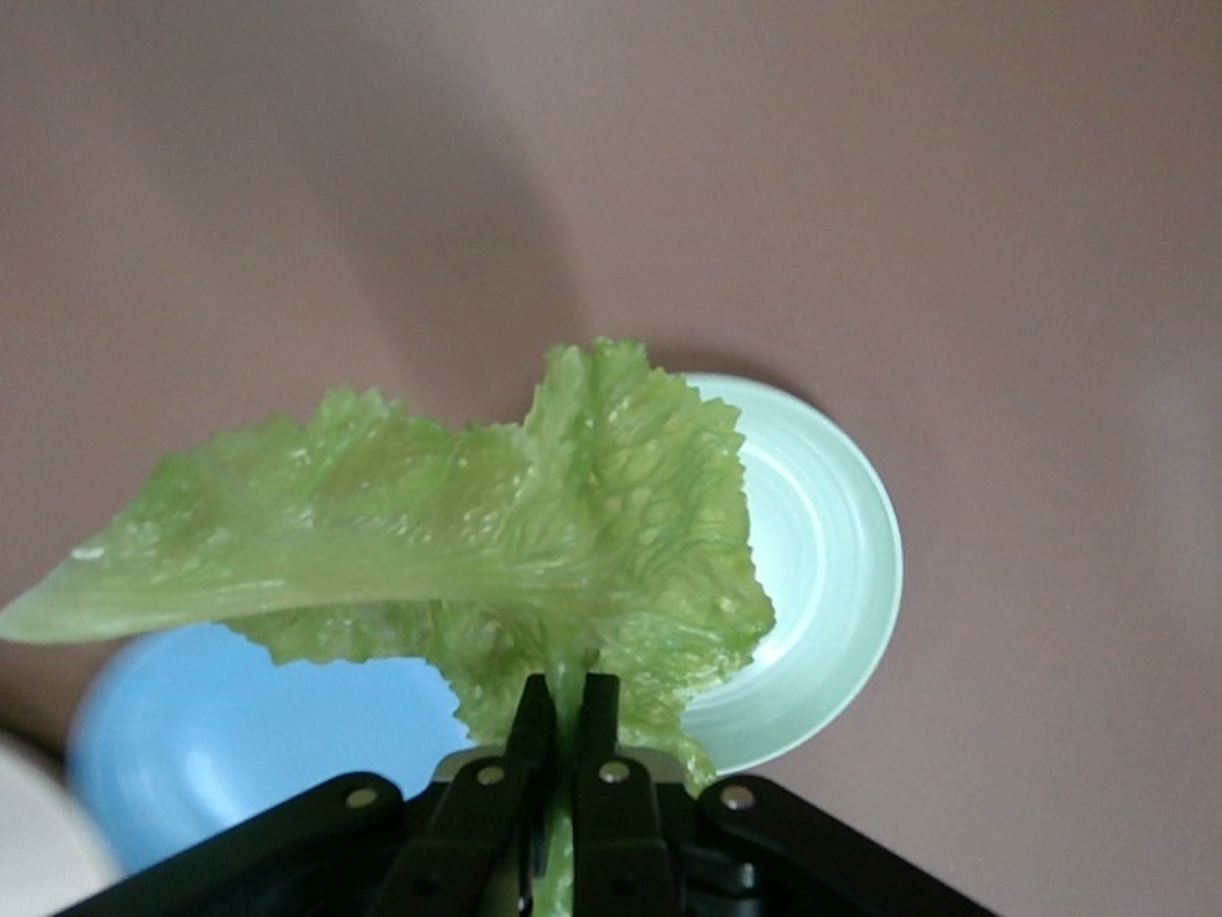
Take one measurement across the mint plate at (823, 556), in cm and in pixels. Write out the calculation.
True size ≈ 16.9 cm
Edges: (794, 748), (796, 402)
Size in the image = √((796 − 794)² + (748 − 402)²) = 346 px
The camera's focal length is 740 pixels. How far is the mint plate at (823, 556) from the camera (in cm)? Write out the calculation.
Distance = focal length × true size ÷ size in the image = 740 × 16.9 ÷ 346 = 36.1 cm
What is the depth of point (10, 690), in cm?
36.0
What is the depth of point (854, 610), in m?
0.352
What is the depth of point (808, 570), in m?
0.355
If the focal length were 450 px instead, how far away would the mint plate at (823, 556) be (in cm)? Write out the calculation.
Distance = focal length × true size ÷ size in the image = 450 × 16.9 ÷ 346 = 22.0 cm
